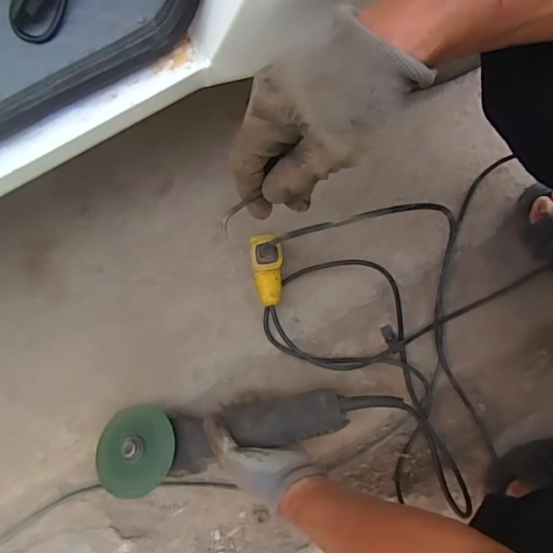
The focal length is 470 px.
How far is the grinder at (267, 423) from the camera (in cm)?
56.8
